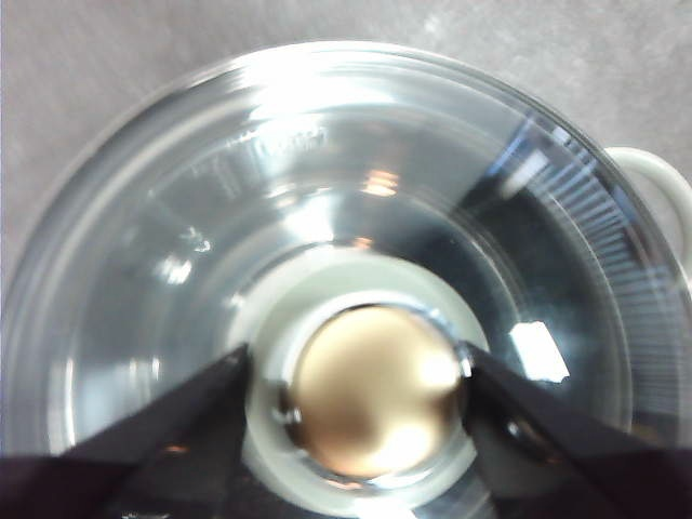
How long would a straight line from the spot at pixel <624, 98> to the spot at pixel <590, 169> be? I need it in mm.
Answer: 209 mm
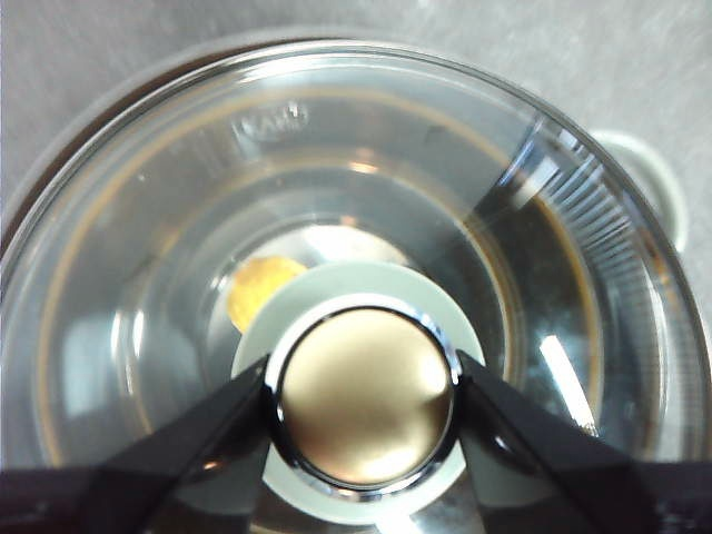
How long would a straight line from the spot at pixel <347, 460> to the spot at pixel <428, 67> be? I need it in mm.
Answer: 139 mm
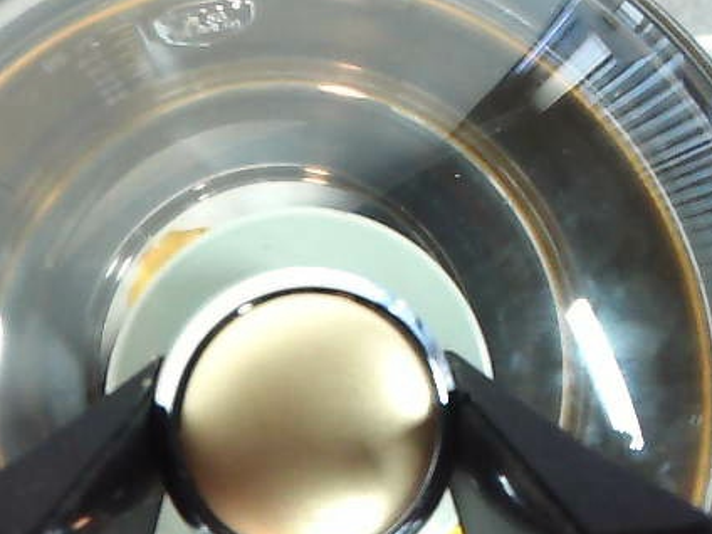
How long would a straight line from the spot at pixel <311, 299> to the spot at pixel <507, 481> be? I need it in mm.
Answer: 33 mm
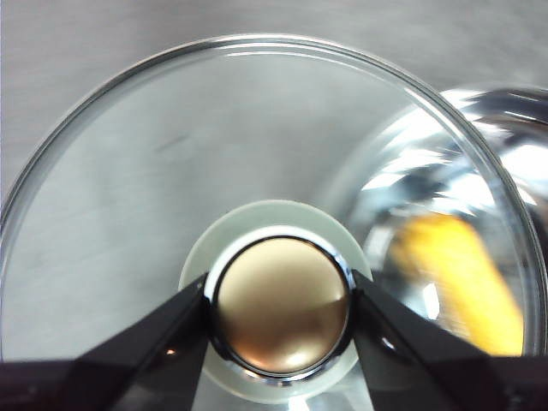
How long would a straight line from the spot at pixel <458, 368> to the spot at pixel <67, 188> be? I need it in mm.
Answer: 374 mm
